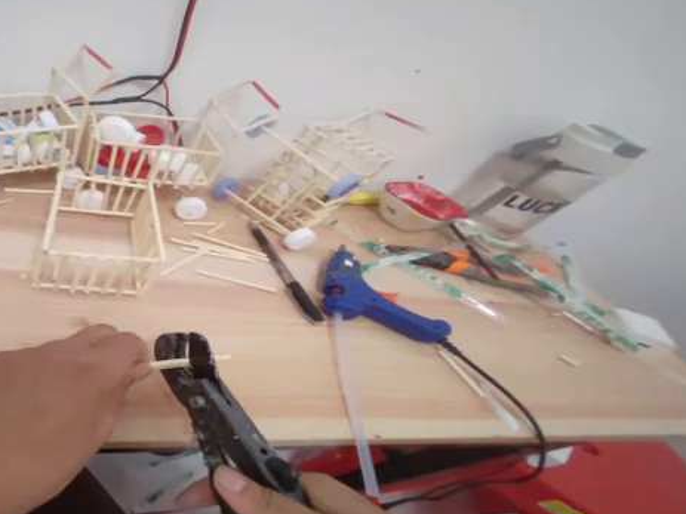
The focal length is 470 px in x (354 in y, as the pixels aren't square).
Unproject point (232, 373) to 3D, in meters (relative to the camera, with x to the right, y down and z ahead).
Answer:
(-0.073, 0.111, 0.342)

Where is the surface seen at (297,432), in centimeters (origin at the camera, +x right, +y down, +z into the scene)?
(-2.9, 15.9, 34.4)

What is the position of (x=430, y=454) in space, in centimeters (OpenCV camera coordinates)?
(8.0, 27.5, 58.9)

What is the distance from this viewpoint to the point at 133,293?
1.154ft

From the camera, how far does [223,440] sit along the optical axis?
0.260 meters

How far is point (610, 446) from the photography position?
945 mm

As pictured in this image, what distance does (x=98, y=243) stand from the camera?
1.253 ft

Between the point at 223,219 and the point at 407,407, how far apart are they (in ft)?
0.900

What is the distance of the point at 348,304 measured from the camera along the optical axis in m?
0.453

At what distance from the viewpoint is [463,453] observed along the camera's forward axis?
59.1 cm

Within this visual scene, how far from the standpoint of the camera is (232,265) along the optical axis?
439 mm

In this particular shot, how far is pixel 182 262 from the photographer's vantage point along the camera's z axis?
0.408 m

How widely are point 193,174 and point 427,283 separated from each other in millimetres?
280

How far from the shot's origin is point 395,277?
546 millimetres
